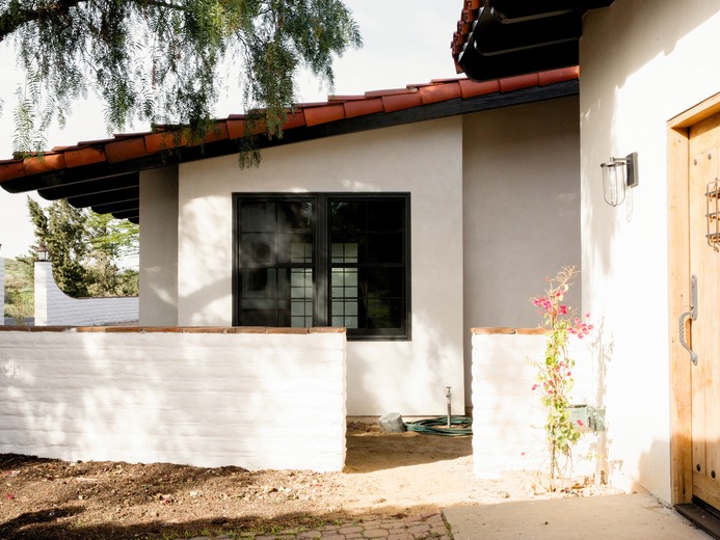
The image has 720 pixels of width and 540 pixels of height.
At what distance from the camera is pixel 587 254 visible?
17.4 ft

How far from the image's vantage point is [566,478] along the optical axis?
4.99 metres

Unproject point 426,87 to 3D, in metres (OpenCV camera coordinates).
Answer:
(0.66, -1.82, 7.23)

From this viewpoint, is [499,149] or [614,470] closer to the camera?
[614,470]

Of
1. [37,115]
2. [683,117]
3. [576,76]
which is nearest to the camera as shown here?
[683,117]

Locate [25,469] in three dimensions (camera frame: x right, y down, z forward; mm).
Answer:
(-2482, 1484, 5392)

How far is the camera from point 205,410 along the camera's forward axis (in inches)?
218

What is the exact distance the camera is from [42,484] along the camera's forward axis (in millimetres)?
5017

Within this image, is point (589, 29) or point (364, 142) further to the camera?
point (364, 142)

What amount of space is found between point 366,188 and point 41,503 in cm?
426

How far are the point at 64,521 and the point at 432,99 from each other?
500 centimetres

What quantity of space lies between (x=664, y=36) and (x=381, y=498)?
10.7 feet

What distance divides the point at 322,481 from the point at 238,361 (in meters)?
1.08

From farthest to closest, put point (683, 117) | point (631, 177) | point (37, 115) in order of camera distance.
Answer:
point (37, 115) > point (631, 177) > point (683, 117)

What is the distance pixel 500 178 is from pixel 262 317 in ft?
9.75

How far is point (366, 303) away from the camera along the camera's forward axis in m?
7.55

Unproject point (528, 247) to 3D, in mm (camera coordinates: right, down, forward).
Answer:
(1829, -243, 7893)

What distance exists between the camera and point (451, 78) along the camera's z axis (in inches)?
285

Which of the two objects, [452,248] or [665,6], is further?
[452,248]

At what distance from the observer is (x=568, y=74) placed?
719 cm

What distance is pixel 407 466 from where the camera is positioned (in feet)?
19.1

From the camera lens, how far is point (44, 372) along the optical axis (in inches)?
226

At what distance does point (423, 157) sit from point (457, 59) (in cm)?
155
